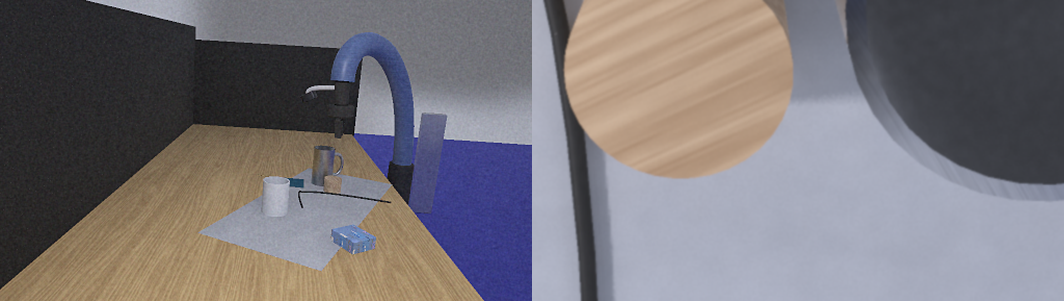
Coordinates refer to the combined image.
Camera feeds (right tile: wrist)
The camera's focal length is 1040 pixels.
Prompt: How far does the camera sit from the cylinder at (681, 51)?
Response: It's roughly 23.4 centimetres from the lens.

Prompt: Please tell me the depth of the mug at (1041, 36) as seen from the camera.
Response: Looks like 22.0 centimetres.

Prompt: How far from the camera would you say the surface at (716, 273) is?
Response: Roughly 30.8 centimetres.

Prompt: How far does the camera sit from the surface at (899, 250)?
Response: I'd estimate 30.8 centimetres.

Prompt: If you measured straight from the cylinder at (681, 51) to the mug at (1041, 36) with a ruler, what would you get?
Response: ~7.7 centimetres

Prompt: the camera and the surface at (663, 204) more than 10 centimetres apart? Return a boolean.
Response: true

